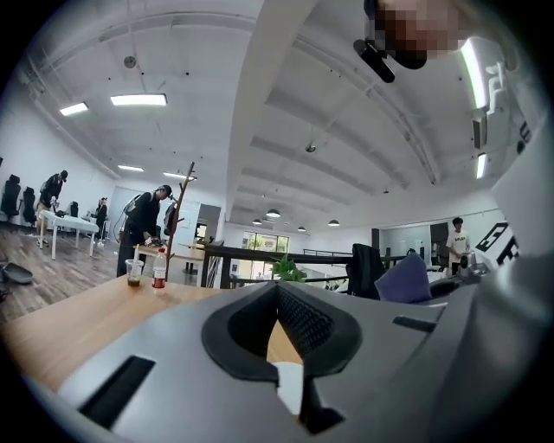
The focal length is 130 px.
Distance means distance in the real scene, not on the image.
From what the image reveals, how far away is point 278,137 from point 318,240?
523.1cm

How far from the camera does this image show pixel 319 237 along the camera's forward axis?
6631 mm

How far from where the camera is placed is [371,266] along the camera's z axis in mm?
1128

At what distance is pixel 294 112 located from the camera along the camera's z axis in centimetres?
213.5

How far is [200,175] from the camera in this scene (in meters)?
4.801

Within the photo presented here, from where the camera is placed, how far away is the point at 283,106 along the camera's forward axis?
206.2cm

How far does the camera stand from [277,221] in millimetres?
6586

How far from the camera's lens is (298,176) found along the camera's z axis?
184.37 inches

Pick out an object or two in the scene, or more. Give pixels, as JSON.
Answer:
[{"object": "plate", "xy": [291, 388]}]

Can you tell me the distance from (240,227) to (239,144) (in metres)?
5.137

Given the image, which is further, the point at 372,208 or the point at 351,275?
the point at 372,208

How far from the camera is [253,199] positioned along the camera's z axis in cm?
615.3

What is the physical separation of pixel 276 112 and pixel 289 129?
569mm

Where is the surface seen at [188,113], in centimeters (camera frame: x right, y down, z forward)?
(-209.0, -251.9, 225.0)

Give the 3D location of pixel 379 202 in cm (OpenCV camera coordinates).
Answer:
(474.3, -80.1, 508.4)

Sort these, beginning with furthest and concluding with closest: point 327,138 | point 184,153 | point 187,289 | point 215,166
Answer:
point 215,166 → point 184,153 → point 327,138 → point 187,289

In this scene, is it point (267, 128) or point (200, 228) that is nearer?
point (267, 128)

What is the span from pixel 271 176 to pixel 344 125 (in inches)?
119.03
